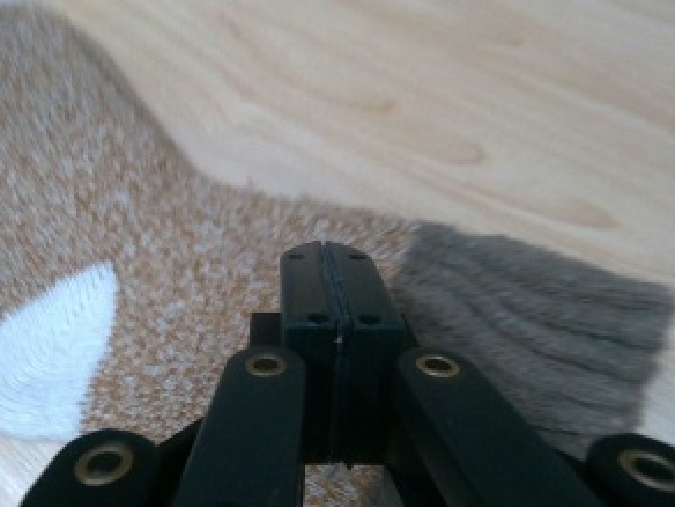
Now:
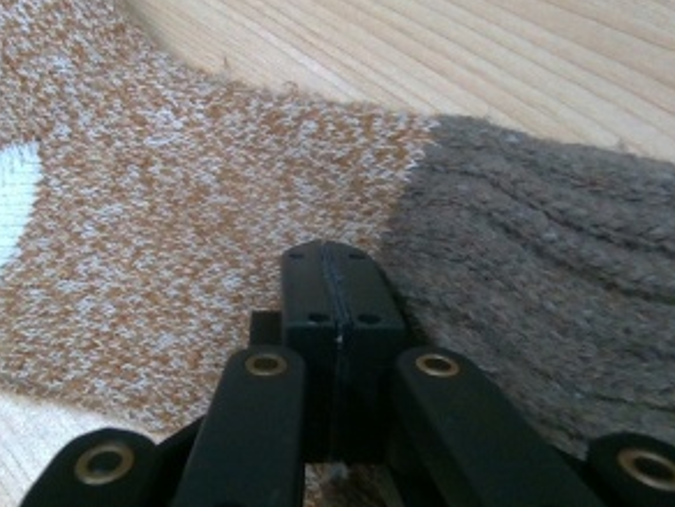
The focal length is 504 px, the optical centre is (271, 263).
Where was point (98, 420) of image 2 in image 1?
out of view
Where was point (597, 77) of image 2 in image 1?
hidden
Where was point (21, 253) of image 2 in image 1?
moved
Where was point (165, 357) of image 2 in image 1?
out of view
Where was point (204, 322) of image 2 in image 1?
out of view
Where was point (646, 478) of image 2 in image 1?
on the gripper
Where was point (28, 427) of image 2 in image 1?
out of view
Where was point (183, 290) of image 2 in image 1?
out of view
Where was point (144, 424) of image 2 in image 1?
out of view
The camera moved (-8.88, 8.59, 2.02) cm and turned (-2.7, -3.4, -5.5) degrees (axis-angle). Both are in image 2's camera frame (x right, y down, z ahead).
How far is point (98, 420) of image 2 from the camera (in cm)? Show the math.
In image 1: out of view, so can't triangulate
Depth: about 9.7 cm
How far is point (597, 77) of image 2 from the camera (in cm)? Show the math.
In image 1: hidden, so can't triangulate
Depth: about 14.3 cm
